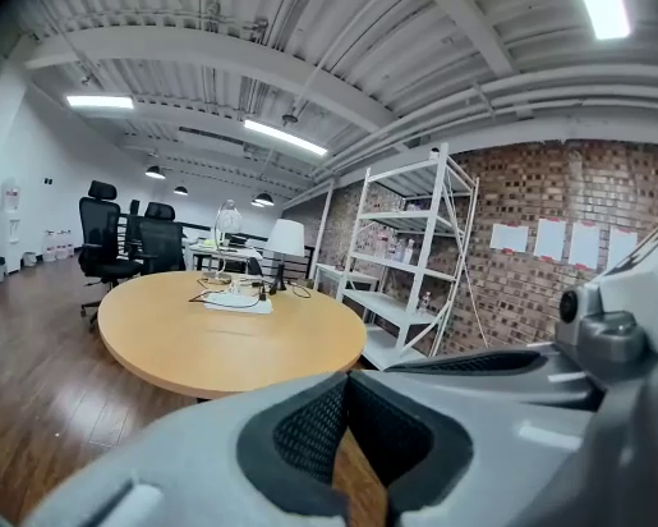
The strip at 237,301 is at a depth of 0.6 meters.
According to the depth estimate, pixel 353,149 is 2.7 meters from the camera.
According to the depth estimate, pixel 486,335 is 1.2 meters from the camera.
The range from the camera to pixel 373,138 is 2.3 meters.
